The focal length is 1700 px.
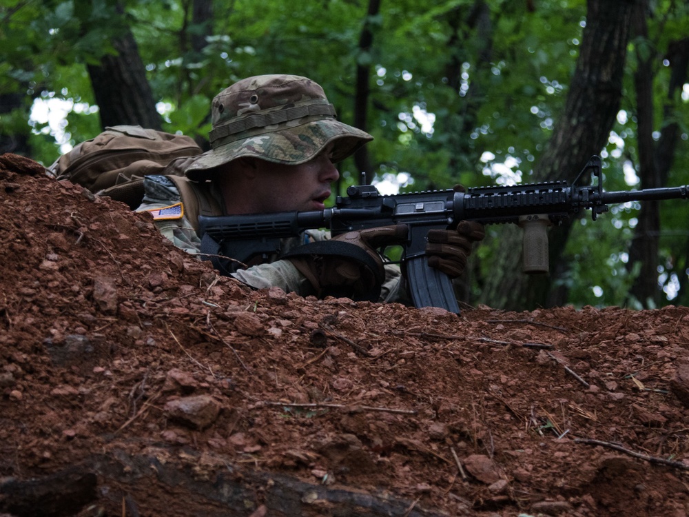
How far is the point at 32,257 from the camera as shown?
585 cm

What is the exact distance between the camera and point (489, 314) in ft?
27.5

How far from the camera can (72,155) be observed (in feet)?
33.2

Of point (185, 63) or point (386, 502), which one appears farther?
point (185, 63)

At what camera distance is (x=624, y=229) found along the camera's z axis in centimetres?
2366

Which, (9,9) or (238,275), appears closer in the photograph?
(238,275)

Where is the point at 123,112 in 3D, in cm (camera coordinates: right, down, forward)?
(-185, -123, 1421)

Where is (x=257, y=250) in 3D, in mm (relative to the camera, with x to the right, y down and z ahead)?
(-482, -44, 9383)

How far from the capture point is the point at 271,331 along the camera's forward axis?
584cm

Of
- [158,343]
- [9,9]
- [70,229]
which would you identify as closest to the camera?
[158,343]

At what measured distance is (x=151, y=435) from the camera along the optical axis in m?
4.59

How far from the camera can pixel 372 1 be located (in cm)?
1647

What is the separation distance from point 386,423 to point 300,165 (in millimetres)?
4797

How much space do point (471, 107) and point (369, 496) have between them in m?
16.0

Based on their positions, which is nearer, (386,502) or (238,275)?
(386,502)

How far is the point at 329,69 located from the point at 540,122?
3821 millimetres

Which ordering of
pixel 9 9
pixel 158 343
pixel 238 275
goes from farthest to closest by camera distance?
pixel 9 9, pixel 238 275, pixel 158 343

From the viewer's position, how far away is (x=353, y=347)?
5.94 meters

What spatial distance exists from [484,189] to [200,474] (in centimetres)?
467

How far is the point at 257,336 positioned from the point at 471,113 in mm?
14623

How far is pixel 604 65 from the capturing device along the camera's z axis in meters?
13.0

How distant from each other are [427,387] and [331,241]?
3236 millimetres

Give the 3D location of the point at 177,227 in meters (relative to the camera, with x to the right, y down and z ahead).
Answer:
(-0.90, -0.17, 9.16)
